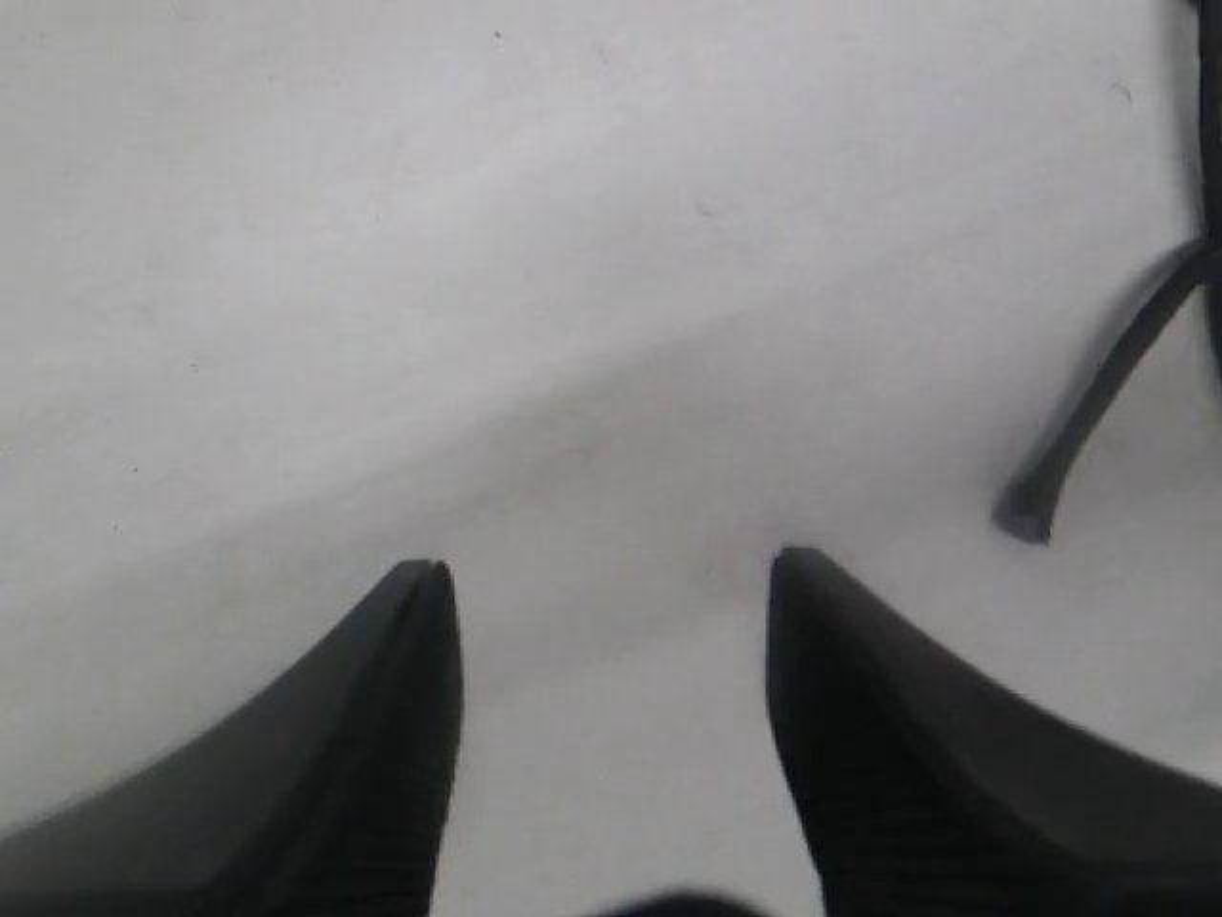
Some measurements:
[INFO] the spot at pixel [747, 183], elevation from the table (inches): 0
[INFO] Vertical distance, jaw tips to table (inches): 6
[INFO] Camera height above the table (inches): 10
